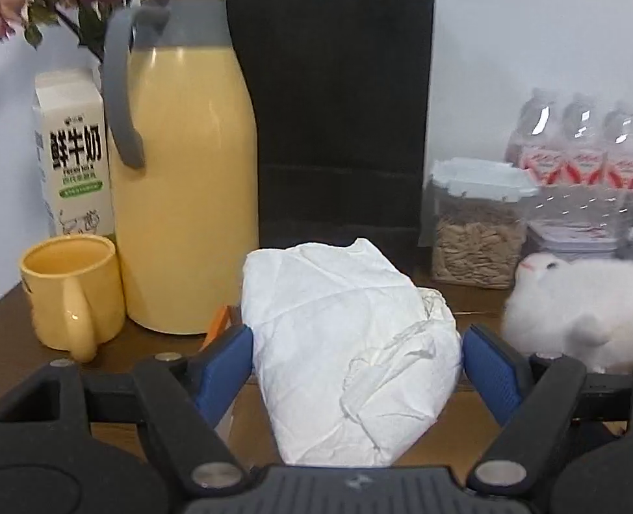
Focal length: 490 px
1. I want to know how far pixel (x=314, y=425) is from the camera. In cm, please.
13 cm
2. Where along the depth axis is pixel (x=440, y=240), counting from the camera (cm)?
51 cm
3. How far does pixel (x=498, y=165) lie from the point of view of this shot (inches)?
22 in
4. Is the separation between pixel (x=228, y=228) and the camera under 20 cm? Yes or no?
no
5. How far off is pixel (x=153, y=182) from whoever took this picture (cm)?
37 cm
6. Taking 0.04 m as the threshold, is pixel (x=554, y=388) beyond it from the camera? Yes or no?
yes
